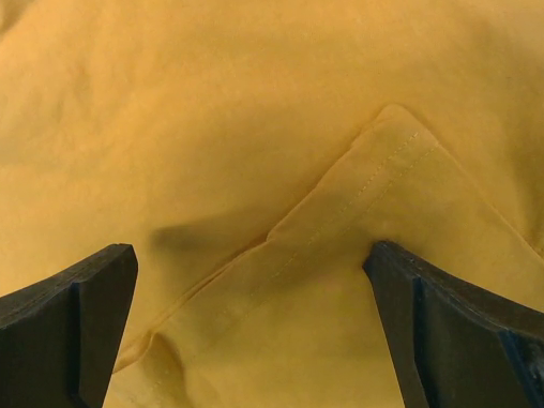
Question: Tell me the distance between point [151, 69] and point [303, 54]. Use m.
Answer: 0.056 m or so.

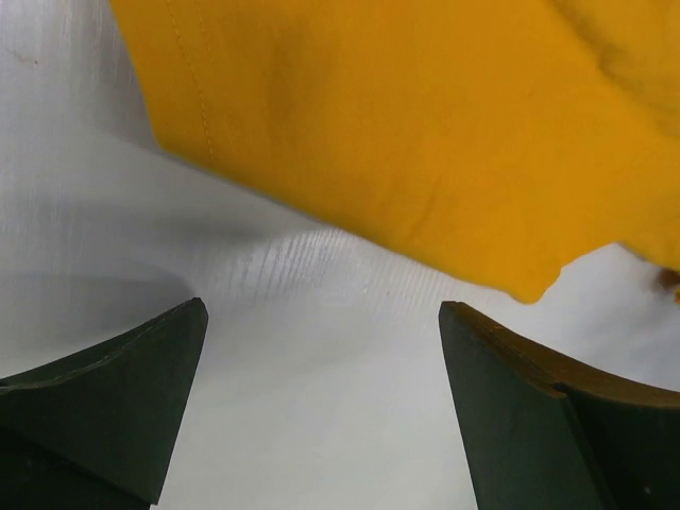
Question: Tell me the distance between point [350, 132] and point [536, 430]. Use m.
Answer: 0.113 m or so.

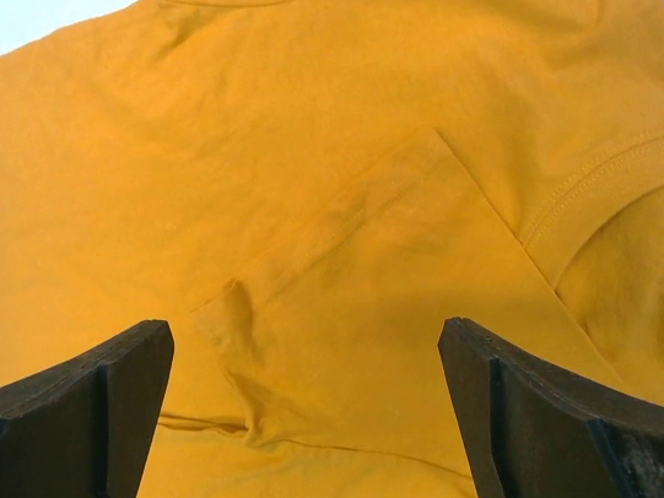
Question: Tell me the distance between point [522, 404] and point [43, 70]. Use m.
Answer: 0.318 m or so.

